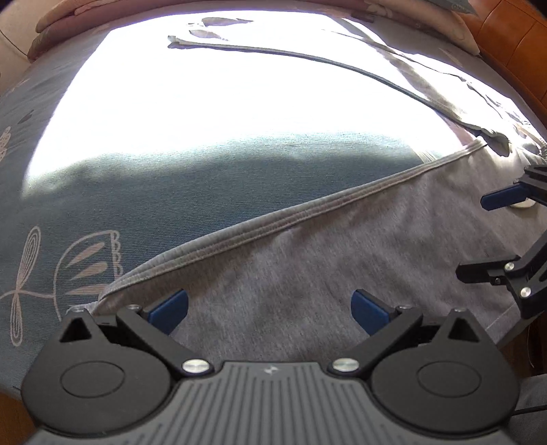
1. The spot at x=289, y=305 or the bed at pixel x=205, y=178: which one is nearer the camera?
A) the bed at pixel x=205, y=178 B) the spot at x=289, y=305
B
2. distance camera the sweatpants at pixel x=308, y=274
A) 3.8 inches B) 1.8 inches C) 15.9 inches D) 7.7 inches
D
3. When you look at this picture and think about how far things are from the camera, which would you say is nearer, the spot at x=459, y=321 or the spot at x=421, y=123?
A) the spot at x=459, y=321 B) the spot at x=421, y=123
A
